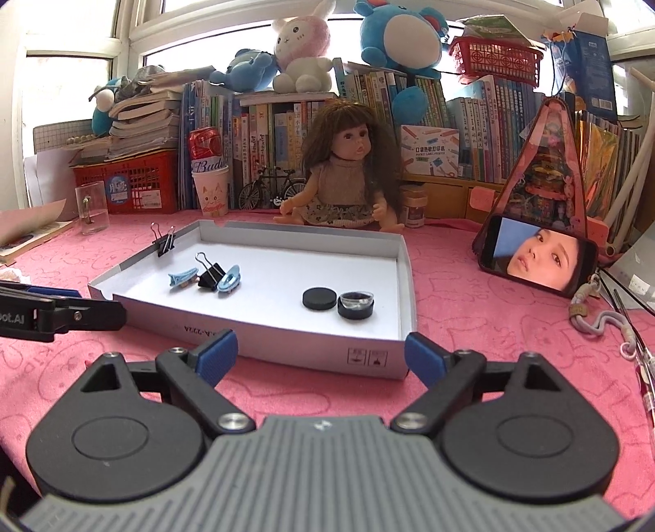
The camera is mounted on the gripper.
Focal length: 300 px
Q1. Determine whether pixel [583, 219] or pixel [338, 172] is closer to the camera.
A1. Pixel [583, 219].

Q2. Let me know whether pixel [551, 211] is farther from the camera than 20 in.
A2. Nope.

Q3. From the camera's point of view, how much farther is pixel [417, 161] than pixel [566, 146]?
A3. 10.8 in.

